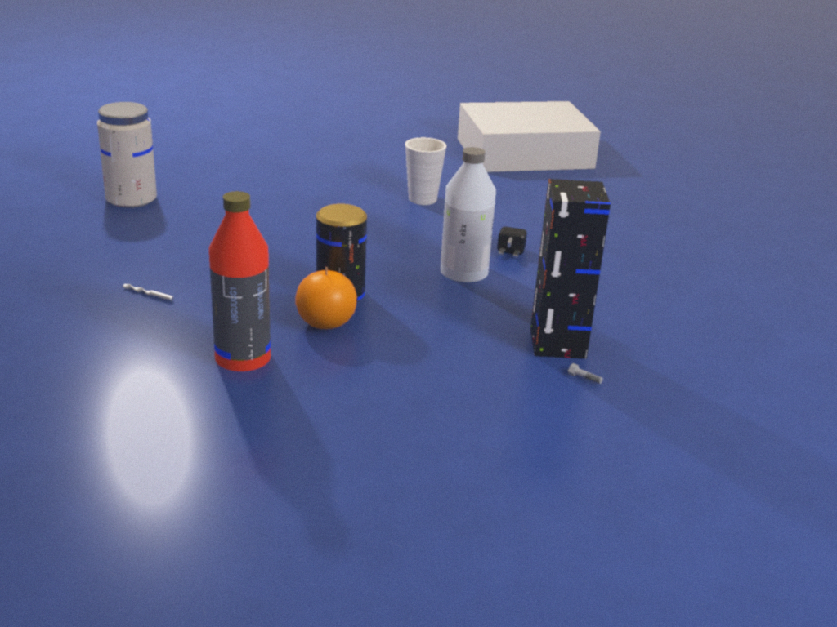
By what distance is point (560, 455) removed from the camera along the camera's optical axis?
1.098 m

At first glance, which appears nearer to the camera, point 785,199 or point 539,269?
point 539,269

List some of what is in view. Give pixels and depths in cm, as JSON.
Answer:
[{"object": "bottle", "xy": [239, 288], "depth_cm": 115.4}]

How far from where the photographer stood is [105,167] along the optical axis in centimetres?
157.0

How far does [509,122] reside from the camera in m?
1.828

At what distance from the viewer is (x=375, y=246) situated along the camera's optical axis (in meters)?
1.521

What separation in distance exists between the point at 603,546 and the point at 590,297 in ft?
1.154

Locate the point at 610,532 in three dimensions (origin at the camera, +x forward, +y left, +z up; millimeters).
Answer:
(993, -187, -213)

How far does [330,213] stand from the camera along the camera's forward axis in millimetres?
1320

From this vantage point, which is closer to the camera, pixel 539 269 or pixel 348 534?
pixel 348 534

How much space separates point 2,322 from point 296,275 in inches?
15.19

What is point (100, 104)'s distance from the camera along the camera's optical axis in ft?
6.620

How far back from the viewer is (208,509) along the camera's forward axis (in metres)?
0.994

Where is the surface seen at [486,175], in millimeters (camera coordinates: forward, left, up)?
(1388, -93, 188)

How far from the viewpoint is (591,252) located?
1.200 metres

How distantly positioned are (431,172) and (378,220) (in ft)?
0.390

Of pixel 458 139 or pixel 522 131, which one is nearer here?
pixel 522 131

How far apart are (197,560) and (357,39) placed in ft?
6.080
